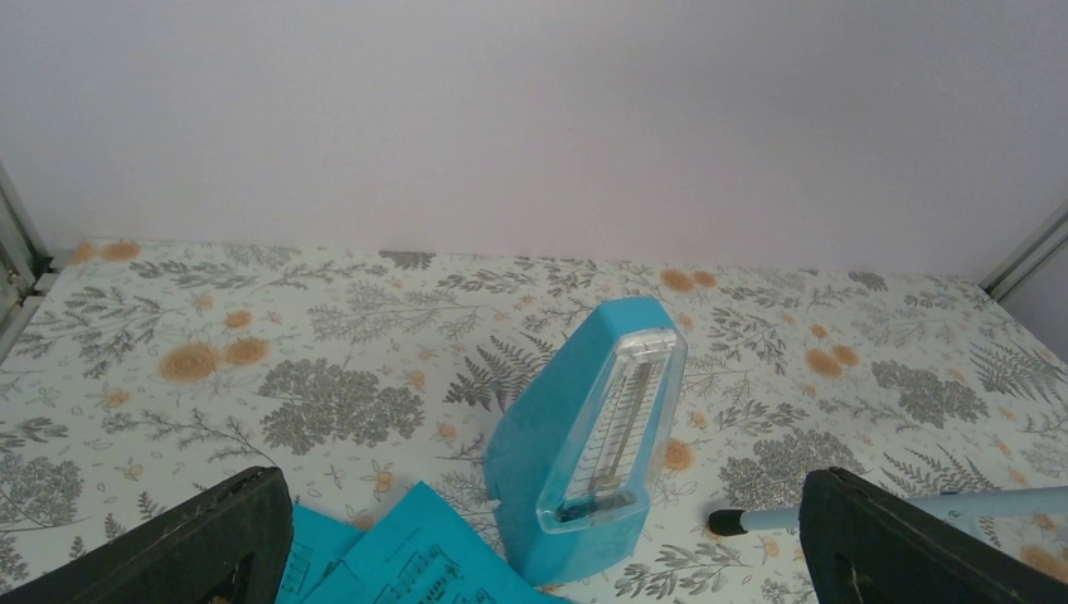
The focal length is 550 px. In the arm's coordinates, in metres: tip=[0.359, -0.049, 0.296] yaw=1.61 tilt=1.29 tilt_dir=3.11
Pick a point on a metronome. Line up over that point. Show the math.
Metronome: at (572, 462)
Going straight down, the gripper lands: below the image
Error right in the image ~ 0.055 m
Error up in the image ~ 0.124 m
Image right, in the arm's axes = (cos(yaw), sin(yaw)) = (cos(1.61), sin(1.61)) = (-0.039, 0.999)
Image up, in the arm's axes = (-sin(yaw), cos(yaw)) = (-0.999, -0.039)
Move = error right * image right + error up * image up = 0.055 * (-0.039, 0.999) + 0.124 * (-0.999, -0.039) = (-0.126, 0.050) m
New position = tip + move = (0.359, -0.049) + (-0.126, 0.050) = (0.233, 0.001) m
Length of the move = sqrt((-0.126)**2 + 0.050**2) = 0.136 m
Lined up to begin with (within 0.02 m)? 0.136 >= 0.02, so no
